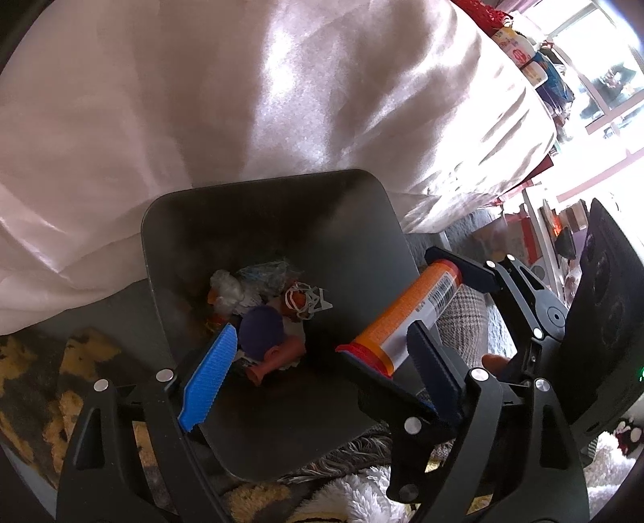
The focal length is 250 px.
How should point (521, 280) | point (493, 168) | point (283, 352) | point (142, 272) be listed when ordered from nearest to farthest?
point (521, 280), point (142, 272), point (493, 168), point (283, 352)

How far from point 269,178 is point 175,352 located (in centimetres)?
12.5

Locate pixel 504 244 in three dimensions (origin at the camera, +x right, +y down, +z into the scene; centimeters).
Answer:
(47.7, -3.9, 52.6)

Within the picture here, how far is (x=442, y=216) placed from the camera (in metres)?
0.34

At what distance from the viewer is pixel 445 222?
0.38 meters

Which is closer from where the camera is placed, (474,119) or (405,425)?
(405,425)

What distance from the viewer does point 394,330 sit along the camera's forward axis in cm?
11.4

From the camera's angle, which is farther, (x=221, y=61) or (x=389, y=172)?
(x=389, y=172)

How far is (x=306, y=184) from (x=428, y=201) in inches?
6.50

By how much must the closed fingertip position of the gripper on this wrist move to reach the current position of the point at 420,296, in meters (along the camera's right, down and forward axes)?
(0.055, -0.014, 0.000)

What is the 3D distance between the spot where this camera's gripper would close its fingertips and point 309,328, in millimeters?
222

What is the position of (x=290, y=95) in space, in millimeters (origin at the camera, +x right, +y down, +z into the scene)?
(-15, -76, 97)

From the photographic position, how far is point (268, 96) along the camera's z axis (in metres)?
0.09

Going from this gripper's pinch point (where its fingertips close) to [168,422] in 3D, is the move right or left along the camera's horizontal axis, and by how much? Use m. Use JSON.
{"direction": "left", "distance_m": 0.043}

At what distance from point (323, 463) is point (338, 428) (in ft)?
0.33

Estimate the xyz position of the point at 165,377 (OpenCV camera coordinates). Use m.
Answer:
(-0.054, 0.041, 0.065)

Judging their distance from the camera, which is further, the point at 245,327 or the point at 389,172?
the point at 245,327

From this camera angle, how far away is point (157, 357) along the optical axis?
24.9 cm

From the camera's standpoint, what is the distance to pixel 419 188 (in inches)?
9.37

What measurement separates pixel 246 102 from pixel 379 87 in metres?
0.07

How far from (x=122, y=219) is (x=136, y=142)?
0.205ft

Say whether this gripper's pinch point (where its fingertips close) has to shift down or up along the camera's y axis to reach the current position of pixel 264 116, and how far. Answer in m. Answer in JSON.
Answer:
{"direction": "up", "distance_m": 0.104}

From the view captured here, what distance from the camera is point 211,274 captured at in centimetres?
28.3

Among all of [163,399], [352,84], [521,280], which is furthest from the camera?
[521,280]

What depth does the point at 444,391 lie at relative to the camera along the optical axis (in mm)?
69

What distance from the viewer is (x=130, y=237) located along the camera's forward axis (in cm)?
13.7

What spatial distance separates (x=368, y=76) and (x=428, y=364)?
13.2 cm
